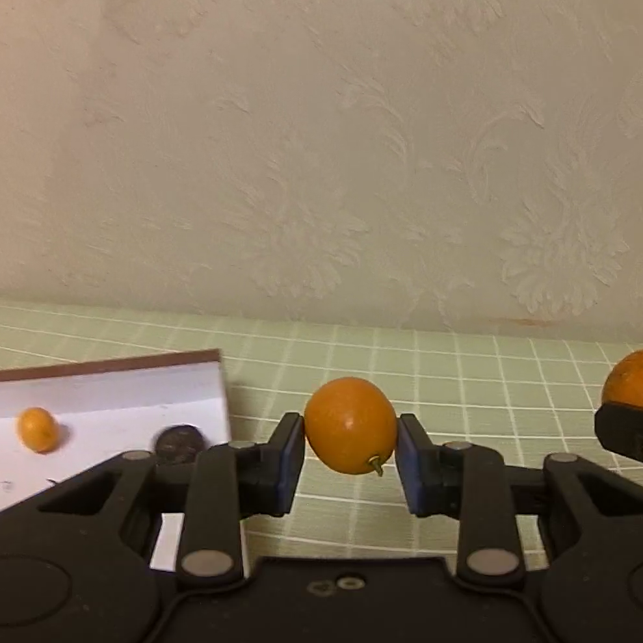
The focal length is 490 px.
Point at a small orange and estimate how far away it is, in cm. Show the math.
Location: (350, 421)
Opposite edges: (350, 377), (350, 474)
Span in the image = 474 - 377 = 97 px
Physical span ~ 3.1 cm
Depth = focal length * physical span / span in the image = 490 * 3.1 / 97 = 15.7 cm
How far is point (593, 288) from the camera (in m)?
0.46
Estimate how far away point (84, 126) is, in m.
0.42
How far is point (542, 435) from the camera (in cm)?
33.9
